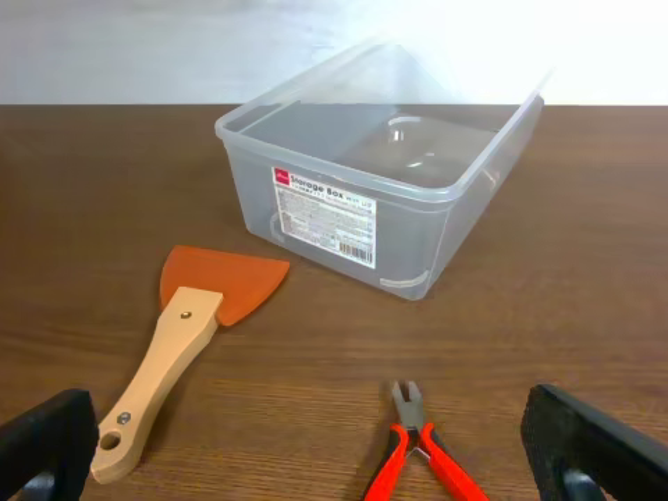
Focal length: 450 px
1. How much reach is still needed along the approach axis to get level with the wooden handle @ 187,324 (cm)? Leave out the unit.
17
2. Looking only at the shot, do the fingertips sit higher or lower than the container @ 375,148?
Lower.
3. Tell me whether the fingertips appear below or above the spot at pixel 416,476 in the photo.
Above.
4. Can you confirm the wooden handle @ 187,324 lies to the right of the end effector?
No.
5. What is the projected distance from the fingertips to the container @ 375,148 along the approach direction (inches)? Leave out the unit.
17
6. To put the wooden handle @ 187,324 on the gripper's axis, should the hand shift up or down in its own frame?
down
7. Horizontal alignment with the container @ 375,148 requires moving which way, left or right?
right
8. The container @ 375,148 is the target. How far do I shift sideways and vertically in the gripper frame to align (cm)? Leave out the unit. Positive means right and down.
[7, 4]
